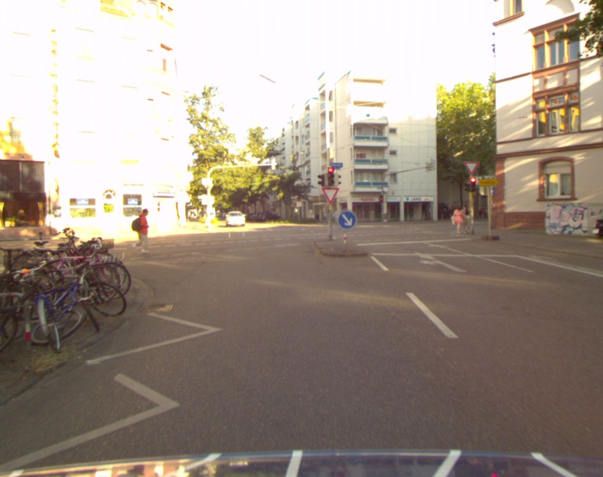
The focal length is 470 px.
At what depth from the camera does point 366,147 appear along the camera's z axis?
5738cm

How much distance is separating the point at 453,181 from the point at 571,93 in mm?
45381

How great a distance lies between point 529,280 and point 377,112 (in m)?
48.4

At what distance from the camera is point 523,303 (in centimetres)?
807

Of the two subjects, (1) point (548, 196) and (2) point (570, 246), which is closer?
(2) point (570, 246)

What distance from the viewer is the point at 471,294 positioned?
889 centimetres

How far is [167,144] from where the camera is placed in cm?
3604

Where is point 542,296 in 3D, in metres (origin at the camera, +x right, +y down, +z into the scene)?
(4.49, 1.07, 8.79)

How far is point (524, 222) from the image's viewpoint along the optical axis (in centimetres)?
2924

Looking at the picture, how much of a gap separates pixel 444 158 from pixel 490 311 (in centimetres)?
7118

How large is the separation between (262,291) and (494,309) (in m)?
4.49

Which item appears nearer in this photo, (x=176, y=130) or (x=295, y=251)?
(x=295, y=251)

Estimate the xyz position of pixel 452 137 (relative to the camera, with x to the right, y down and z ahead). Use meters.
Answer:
(24.26, -16.27, 74.70)

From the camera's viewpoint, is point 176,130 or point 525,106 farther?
point 176,130

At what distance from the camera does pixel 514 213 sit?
29.9m

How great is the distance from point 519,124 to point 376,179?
1156 inches

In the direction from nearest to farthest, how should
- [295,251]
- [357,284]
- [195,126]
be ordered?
[357,284], [295,251], [195,126]

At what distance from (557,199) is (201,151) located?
50474 millimetres

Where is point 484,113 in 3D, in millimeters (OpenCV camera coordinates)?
(23398, -16072, 59417)

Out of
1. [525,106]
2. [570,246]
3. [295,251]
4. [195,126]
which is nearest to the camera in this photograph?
[295,251]

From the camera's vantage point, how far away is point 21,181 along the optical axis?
1175 inches

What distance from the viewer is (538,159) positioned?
2843 centimetres

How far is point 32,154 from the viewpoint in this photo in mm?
29805
